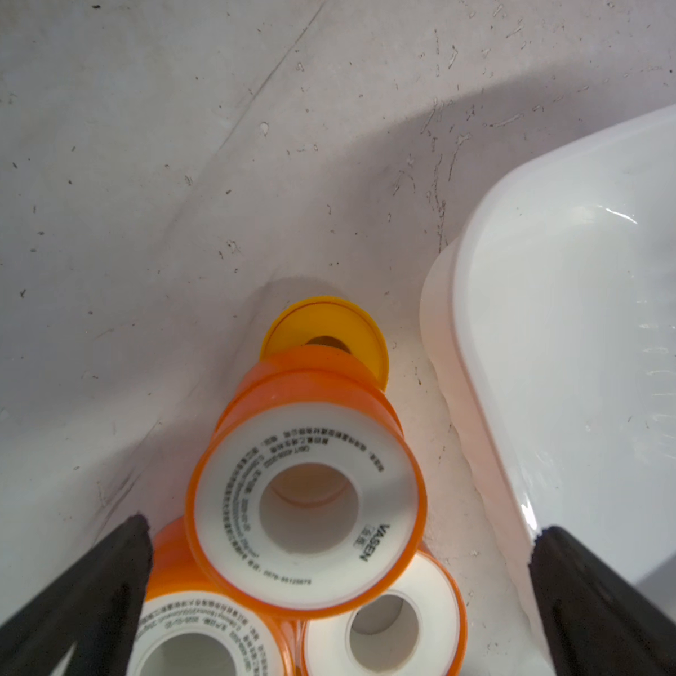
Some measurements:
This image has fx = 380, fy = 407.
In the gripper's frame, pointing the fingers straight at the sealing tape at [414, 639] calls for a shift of 1 inch right and 4 inches down.
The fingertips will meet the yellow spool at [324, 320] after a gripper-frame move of 1 inch to the left, 1 inch up and 3 inches forward.
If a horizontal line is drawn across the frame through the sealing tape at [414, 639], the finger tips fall above it.
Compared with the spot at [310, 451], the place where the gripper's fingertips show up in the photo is lower.
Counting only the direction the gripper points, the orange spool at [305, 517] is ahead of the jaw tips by 1 inch.
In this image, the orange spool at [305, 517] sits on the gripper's left.
